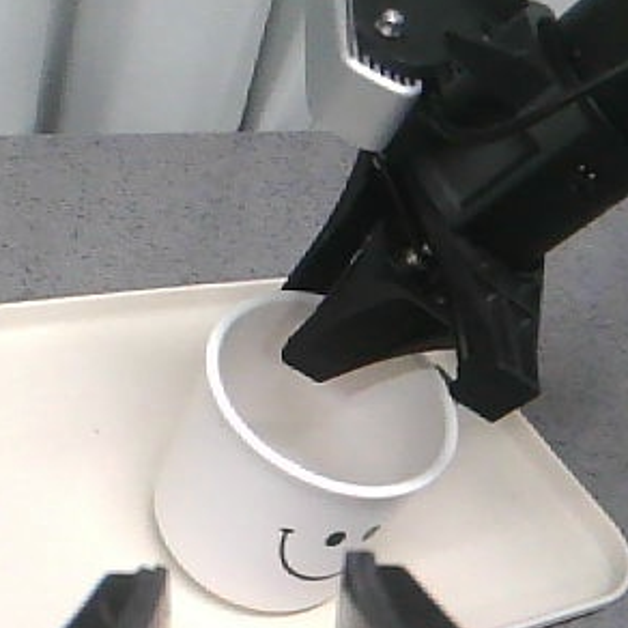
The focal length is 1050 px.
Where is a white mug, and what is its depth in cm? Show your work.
Pixel: (284, 472)
Opposite edges: (191, 400), (387, 516)
Size in pixels = √((387 − 191)² + (516 − 400)²) = 228 px
Real size ≈ 7.5 cm
Distance from the camera = focal length × real size / size in pixels = 1050 × 7.5 / 228 = 34.5 cm
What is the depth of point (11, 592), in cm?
36.7
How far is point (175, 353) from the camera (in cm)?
48.8
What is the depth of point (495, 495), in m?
0.478
